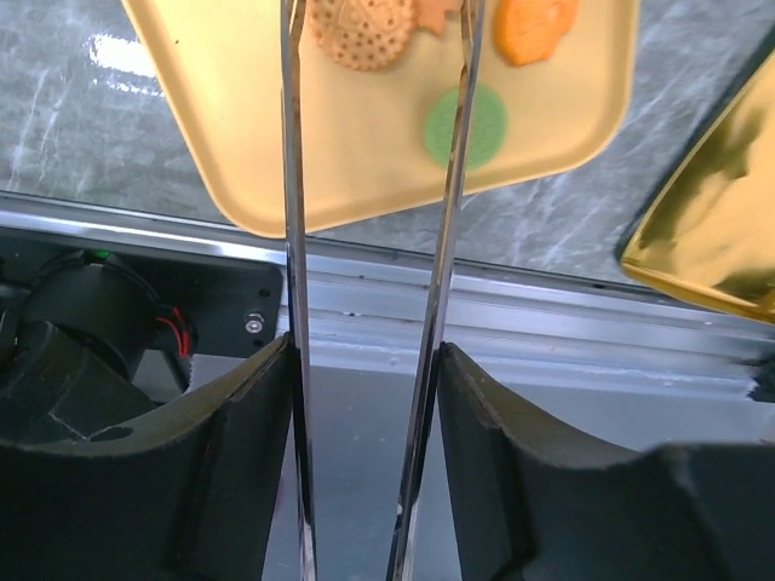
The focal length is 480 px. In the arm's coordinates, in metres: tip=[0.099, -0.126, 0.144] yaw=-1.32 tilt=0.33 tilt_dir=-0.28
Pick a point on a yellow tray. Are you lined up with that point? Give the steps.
Yellow tray: at (363, 157)
Going straight down, the gripper lands at: (335, 188)
Gap right in the image ≈ 0.017 m
Gap up in the image ≈ 0.016 m
Image right, in the arm's axes = (cos(yaw), sin(yaw)) = (cos(-1.32), sin(-1.32)) = (0.248, -0.969)
Image up, in the arm's axes = (-sin(yaw), cos(yaw)) = (0.969, 0.248)
Move = gap right × image right + gap up × image up = 0.017 × (0.248, -0.969) + 0.016 × (0.969, 0.248) = (0.020, -0.013) m
Target = tip + move = (0.099, -0.126) + (0.020, -0.013) = (0.119, -0.139) m
Length of the move = √(0.020² + (-0.013)²) = 0.024 m
Lined up (within 0.02 m)? 0.024 ≥ 0.02, so no
